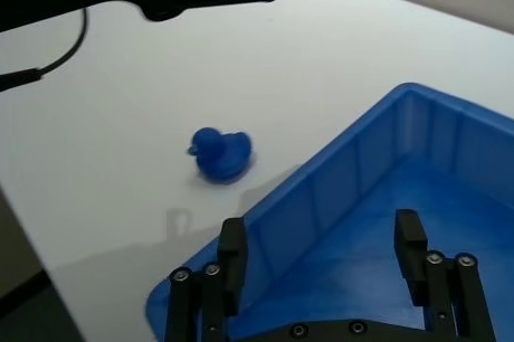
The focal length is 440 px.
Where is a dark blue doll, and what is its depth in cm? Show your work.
Pixel: (219, 154)
Opposite edges: (189, 152), (251, 161)
Span in pixels = sqrt((251 - 189)^2 + (161 - 152)^2) = 63 px
Real span: about 5.3 cm
Depth = focal length * real span / span in pixels = 440 * 5.3 / 63 = 37.0 cm
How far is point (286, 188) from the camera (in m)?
0.28
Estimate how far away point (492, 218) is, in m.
0.32
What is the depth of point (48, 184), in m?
0.40
